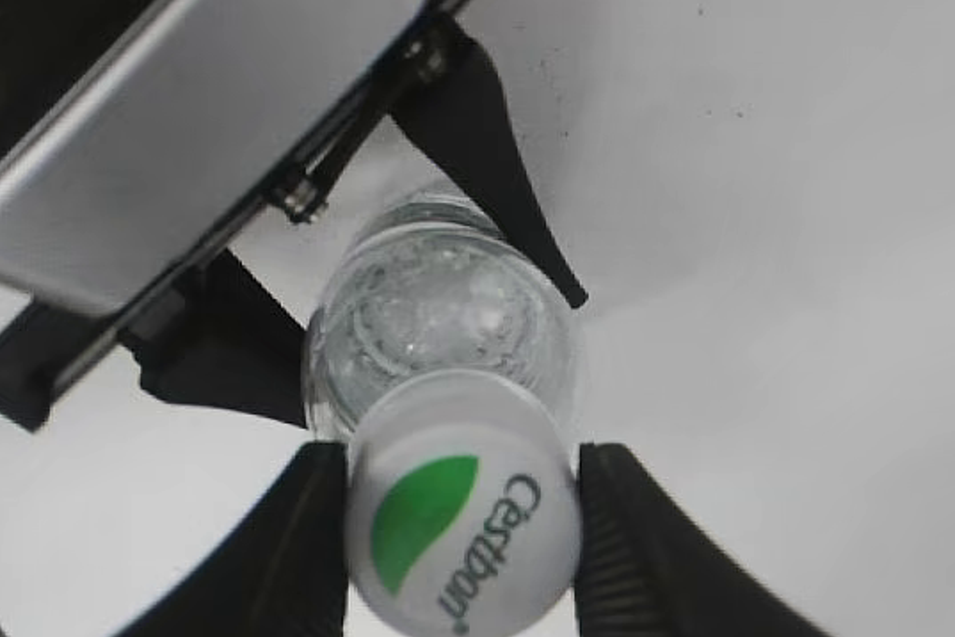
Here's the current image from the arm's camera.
the white cap at (461, 534) depth: 108 mm
